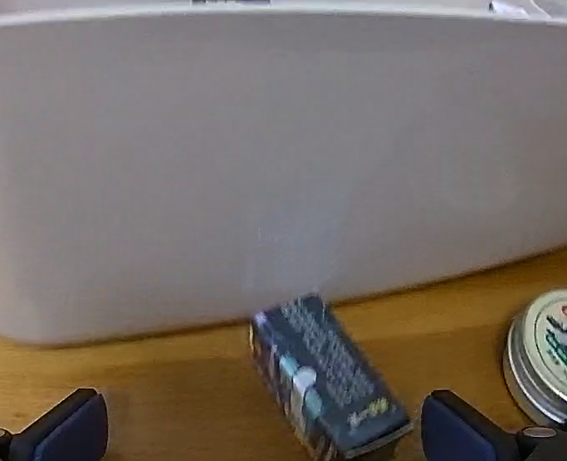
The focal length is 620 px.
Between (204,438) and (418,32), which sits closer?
(418,32)

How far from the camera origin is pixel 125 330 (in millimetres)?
178

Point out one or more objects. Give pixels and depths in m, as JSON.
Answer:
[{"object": "small dark box", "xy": [326, 389], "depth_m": 0.163}, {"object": "beige basket", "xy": [268, 156], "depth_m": 0.134}]

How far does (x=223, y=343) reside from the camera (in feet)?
0.643

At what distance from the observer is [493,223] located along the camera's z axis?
19.6 centimetres

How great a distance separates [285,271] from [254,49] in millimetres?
79

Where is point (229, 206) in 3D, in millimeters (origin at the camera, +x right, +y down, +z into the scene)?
(-13, -6, 144)

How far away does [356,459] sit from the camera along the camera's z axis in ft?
0.505

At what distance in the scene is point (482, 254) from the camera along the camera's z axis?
214 mm

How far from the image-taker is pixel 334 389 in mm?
163

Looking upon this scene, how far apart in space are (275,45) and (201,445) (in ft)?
0.379

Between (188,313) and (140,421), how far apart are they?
1.38 inches

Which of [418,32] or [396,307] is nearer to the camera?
[418,32]

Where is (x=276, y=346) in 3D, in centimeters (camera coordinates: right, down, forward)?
(-0.2, 3.2, 17.1)

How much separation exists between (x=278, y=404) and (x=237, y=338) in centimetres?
2.8

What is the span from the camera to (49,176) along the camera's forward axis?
12.0 centimetres

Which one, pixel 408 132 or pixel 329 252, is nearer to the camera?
pixel 408 132

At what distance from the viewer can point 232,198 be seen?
0.142 metres
